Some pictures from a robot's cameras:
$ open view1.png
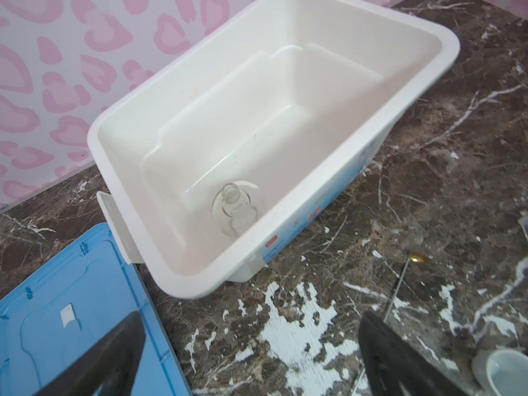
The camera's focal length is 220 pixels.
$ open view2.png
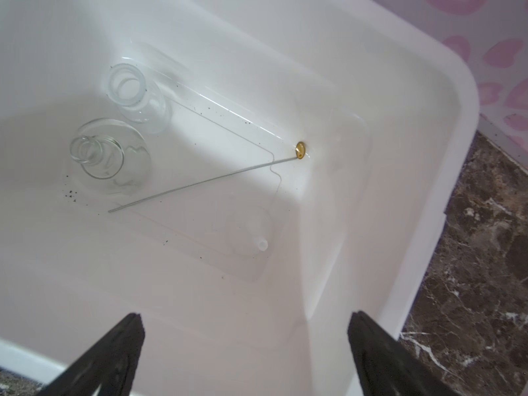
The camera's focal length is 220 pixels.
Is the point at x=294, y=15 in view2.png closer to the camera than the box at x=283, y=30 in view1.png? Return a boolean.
True
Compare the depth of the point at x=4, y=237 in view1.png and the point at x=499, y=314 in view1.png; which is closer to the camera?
point at x=499, y=314 in view1.png
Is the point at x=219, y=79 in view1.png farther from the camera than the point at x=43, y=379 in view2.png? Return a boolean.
True
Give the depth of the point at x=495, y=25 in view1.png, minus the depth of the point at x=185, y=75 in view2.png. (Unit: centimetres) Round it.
18
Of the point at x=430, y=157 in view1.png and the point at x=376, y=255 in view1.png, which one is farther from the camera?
point at x=430, y=157 in view1.png
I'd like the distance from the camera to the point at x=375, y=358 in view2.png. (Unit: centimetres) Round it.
8
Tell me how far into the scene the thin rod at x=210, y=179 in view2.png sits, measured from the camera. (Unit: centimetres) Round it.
27
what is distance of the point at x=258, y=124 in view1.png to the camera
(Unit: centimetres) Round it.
41
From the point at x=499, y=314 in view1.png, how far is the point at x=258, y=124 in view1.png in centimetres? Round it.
40
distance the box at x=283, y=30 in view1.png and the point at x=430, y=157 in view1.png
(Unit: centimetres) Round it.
28
